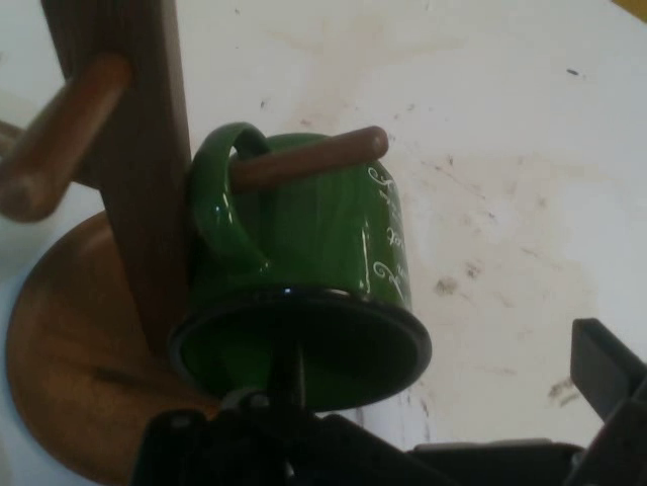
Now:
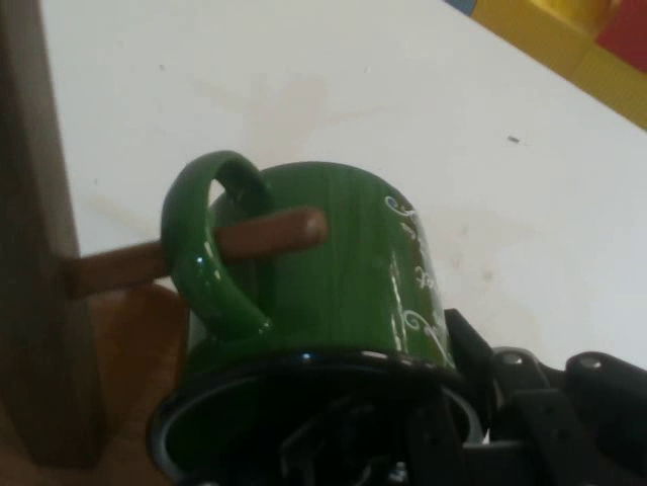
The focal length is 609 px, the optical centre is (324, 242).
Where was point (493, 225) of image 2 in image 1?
[549, 155]
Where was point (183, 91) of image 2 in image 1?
[257, 33]
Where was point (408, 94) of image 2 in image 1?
[470, 29]
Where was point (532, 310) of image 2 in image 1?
[582, 234]
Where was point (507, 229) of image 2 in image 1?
[563, 159]
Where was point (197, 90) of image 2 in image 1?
[270, 32]
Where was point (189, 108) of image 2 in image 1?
[263, 49]
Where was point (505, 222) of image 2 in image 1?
[561, 152]
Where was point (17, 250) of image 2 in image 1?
[160, 161]
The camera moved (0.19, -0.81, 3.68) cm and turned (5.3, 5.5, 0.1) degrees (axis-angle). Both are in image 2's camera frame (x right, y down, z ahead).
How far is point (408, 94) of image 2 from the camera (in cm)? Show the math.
Same point in image 1: (470, 29)
Lens distortion: small
With the camera's turn undone = (470, 29) rotated by (-5.3, -5.5, -0.1) degrees = (406, 93)
Shift in x = 406 - 408 = -2 px, too small to triangulate
Depth: about 42.6 cm
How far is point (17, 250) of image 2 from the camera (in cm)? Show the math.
Same point in image 1: (160, 161)
Lens distortion: small
With the camera's turn undone = (160, 161) rotated by (-5.3, -5.5, -0.1) degrees = (97, 217)
Shift in x = 97 - 17 = 80 px
Pixels from centre = 97 - 324 = -227 px
Depth = (focal length * move right - pixels from centre * move ahead) / shift = (609 * 0.19 - (-227) * 3.68) / 80 = (115.71 - (-835.36)) / 80 = 951.07 / 80 = 11.9 cm
